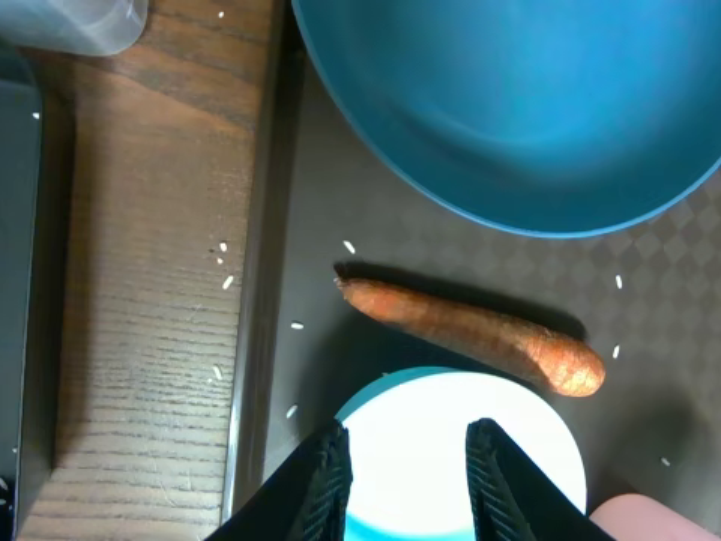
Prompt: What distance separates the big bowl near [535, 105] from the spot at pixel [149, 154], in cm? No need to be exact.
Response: 17 centimetres

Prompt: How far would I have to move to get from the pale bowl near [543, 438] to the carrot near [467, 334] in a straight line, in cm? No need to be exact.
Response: 5 centimetres

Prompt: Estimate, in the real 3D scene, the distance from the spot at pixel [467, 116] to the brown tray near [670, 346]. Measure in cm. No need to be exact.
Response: 16 centimetres

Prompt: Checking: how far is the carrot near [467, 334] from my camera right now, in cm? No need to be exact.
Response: 21 centimetres

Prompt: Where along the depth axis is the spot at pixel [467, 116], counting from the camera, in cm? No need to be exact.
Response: 22 centimetres

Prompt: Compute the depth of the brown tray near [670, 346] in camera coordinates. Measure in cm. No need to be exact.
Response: 24 centimetres

